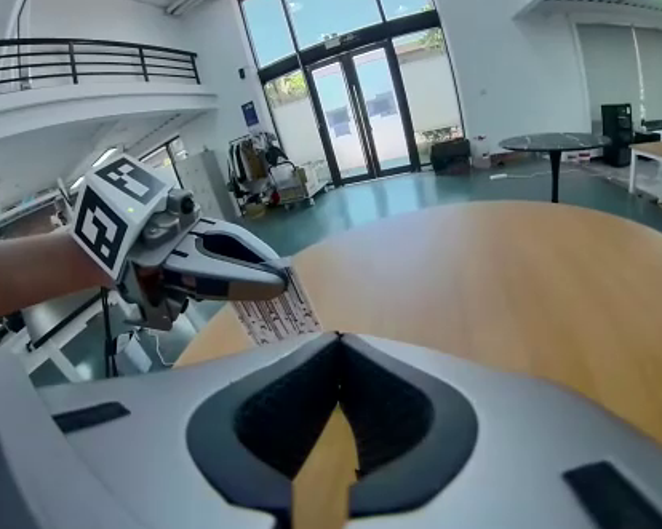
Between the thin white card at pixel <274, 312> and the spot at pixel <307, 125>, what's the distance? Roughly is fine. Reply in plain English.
Measured in 3D, the distance from the thin white card at pixel <274, 312> to the spot at pixel <307, 125> is 433 cm.

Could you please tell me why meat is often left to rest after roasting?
Resting helps the meat keep more of its juices when it is sliced.

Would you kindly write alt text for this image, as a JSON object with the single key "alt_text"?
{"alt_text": "Gripper's-eye view of a second gripper holding a thin patterned item near a round table, with tall glass doors in the background"}

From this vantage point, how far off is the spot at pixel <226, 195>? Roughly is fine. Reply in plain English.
The picture puts the spot at pixel <226, 195> at a depth of 457 cm.

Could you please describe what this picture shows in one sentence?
A wide-angle view from a gripper shows another gripper, with black-and-white markers on it, holding a thin patterned item by a round table in a bright, high-ceilinged room.

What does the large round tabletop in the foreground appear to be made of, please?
Wood, or a wood-look material

